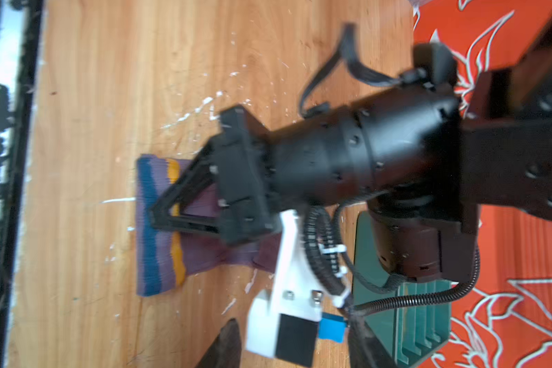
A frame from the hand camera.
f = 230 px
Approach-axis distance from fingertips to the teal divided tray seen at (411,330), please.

~20.9 cm.

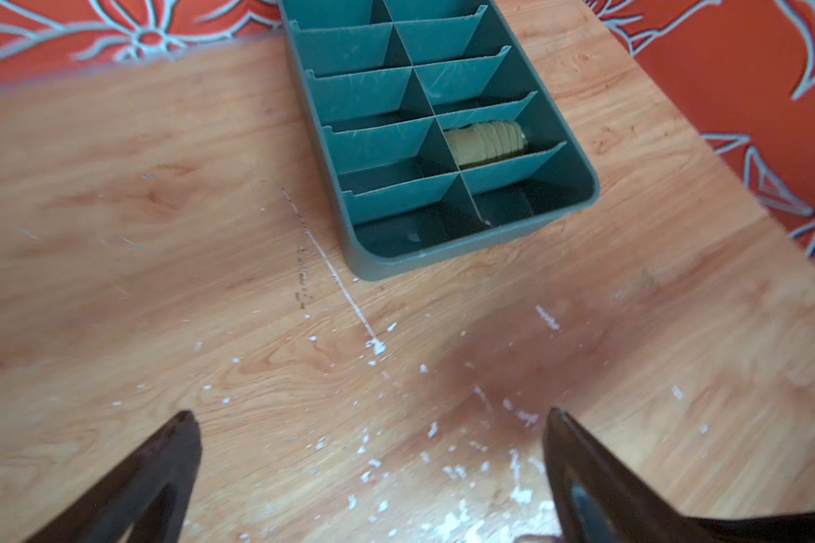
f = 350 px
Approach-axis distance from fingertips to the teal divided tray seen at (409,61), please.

~32.9 cm.

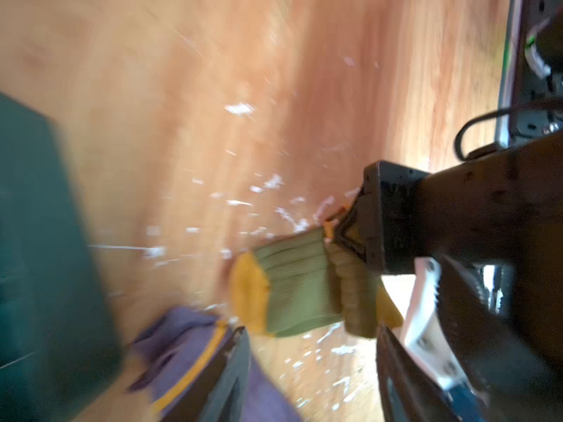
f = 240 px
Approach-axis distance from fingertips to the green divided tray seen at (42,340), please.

~5.3 cm.

